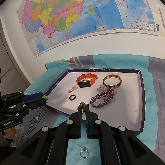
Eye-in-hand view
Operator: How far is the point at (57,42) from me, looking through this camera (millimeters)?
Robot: That's 413 millimeters.
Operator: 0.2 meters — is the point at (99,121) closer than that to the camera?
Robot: Yes
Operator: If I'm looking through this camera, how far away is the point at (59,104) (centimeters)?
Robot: Roughly 23.5 centimeters.
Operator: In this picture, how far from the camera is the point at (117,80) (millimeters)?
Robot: Looks like 233 millimeters.
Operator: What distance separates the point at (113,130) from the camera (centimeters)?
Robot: Approximately 6.6 centimeters.
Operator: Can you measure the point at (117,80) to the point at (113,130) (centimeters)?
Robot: Best guess: 19.4 centimeters.
